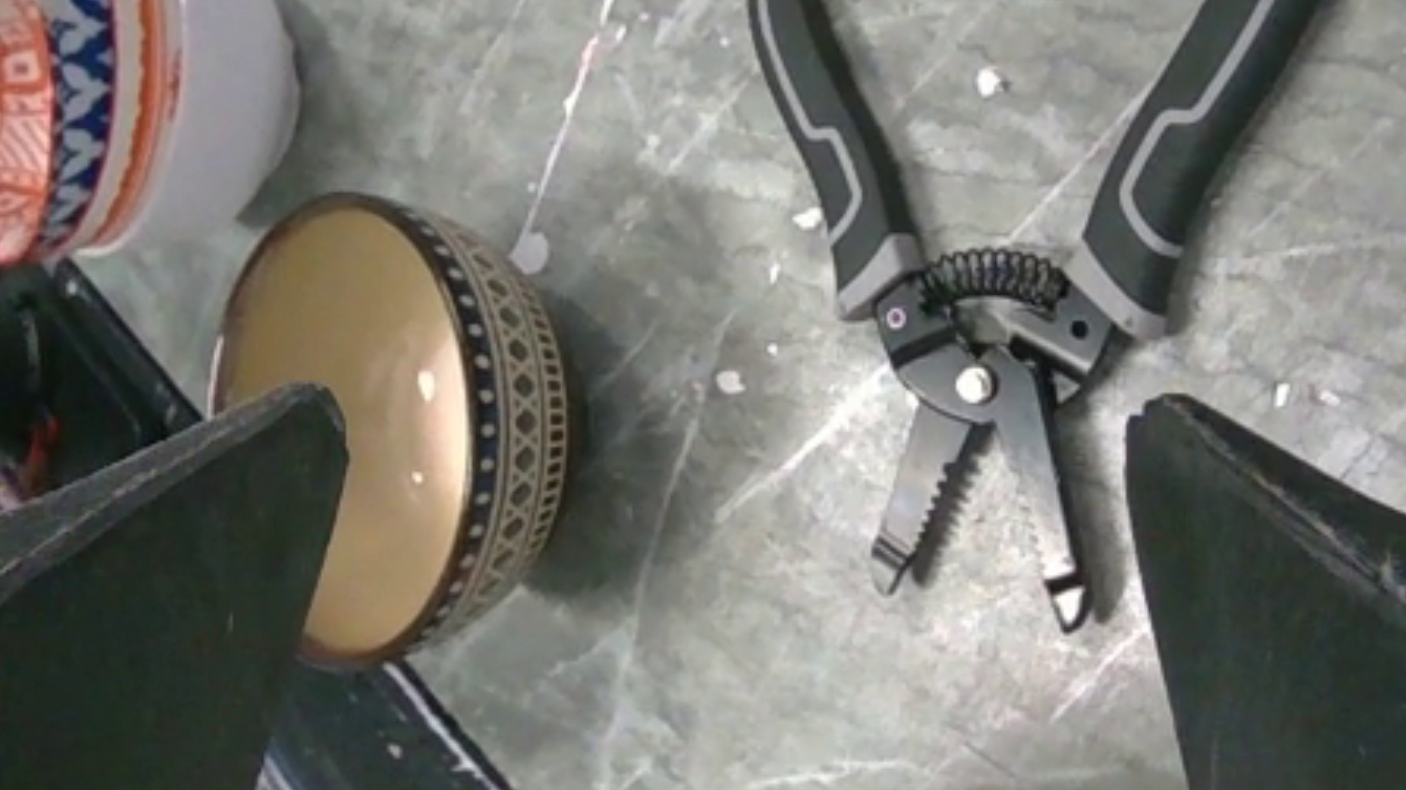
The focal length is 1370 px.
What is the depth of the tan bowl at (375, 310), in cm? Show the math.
True size ~ 10.8 cm
Opposite edges: (322, 199), (474, 616)
Apparent size = sqrt((474 - 322)**2 + (616 - 199)**2) = 444 px
Distance from the camera = focal length * true size / apparent size = 1370 * 10.8 / 444 = 33.3 cm
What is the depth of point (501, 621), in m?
0.373
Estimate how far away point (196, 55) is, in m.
0.397
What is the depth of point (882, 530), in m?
0.289
